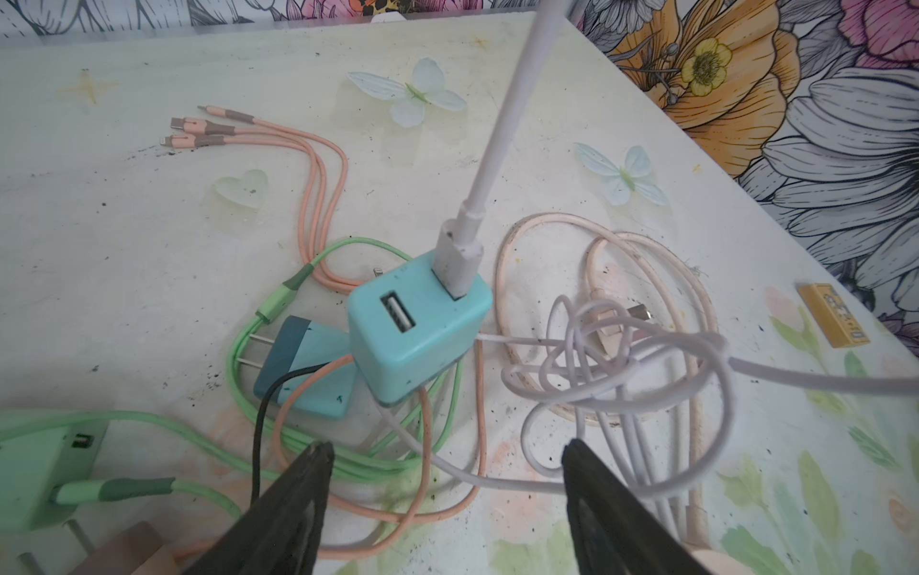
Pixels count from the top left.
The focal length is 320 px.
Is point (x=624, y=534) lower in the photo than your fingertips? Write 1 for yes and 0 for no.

1

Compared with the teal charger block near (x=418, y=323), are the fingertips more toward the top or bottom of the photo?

bottom

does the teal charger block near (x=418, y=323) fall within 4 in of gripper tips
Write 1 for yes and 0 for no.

1

